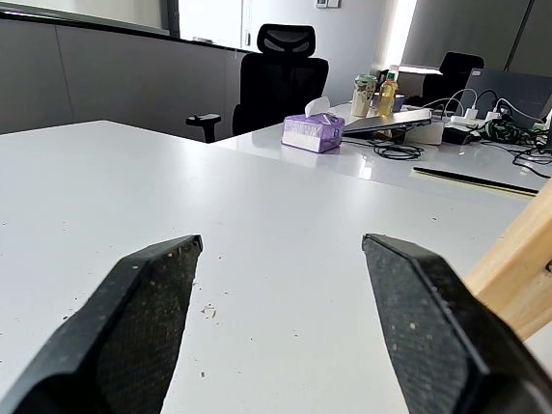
the point at column 316, row 319 depth estimate	19.7 cm.
real distance the point at column 255, row 180 to the point at column 406, row 212	21.1 cm.
range to the point at column 255, row 180	43.2 cm.
point-to-point distance the point at column 318, row 403–the point at column 363, row 374	3.4 cm.
further back: the point at column 318, row 403 or the point at column 406, row 212	The point at column 406, row 212.
viewer distance to the point at column 363, row 374	16.3 cm.
the point at column 31, row 318 z distance from camera	17.6 cm.
